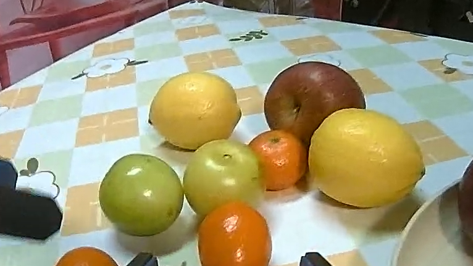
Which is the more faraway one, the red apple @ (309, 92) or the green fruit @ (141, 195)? the red apple
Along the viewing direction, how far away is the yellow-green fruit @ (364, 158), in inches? approximately 9.3 in
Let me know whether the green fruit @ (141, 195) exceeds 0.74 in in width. yes
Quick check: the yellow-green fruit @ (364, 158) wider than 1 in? yes
